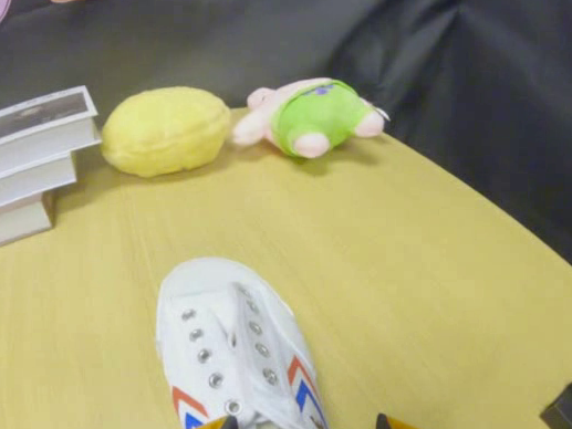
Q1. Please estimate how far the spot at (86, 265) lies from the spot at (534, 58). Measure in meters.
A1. It comes to 1.018 m.

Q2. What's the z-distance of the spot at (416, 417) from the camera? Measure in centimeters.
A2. About 18.5 cm.

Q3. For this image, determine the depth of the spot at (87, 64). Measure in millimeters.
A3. 628 mm.

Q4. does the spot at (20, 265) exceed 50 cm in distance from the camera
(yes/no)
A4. no

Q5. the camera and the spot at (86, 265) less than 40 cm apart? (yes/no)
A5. yes

